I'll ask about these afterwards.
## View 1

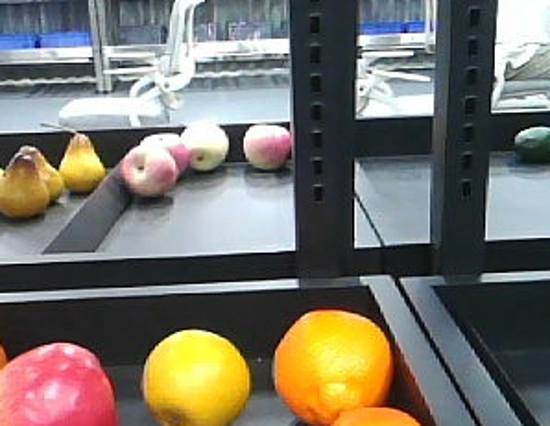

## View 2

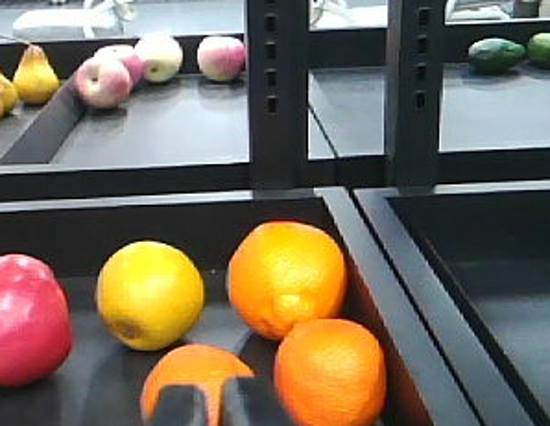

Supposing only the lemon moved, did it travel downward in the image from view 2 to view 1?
Yes.
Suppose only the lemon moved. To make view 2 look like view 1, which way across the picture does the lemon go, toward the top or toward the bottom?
Toward the bottom.
